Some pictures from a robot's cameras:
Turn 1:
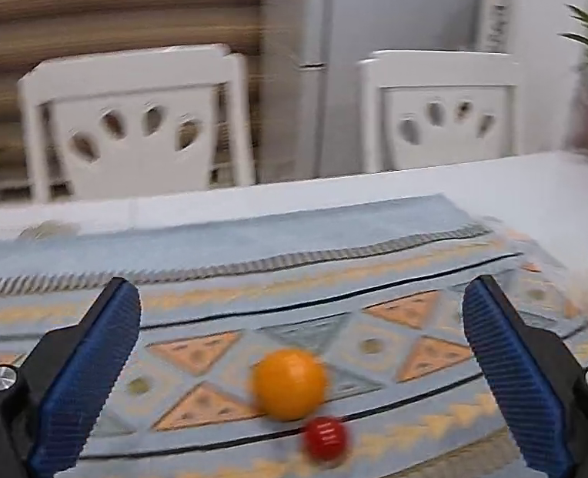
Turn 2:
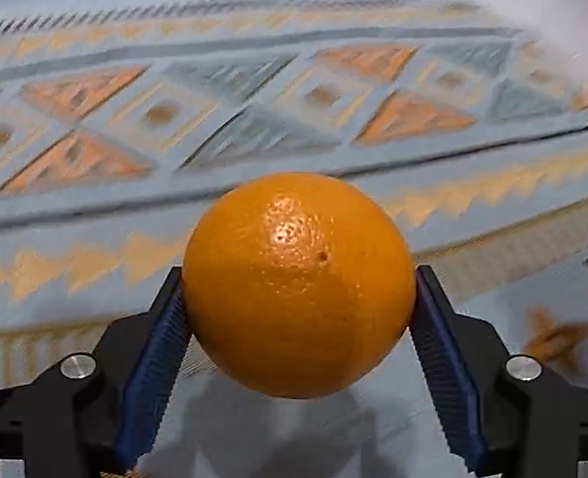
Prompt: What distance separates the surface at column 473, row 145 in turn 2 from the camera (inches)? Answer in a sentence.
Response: Its depth is about 10.9 inches.

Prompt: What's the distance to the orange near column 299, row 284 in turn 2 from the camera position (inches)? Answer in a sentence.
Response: That's 3.9 inches.

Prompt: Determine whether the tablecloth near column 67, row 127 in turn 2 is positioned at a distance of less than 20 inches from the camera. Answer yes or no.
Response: yes

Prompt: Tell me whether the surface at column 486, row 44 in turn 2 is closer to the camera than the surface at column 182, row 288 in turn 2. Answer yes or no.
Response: no

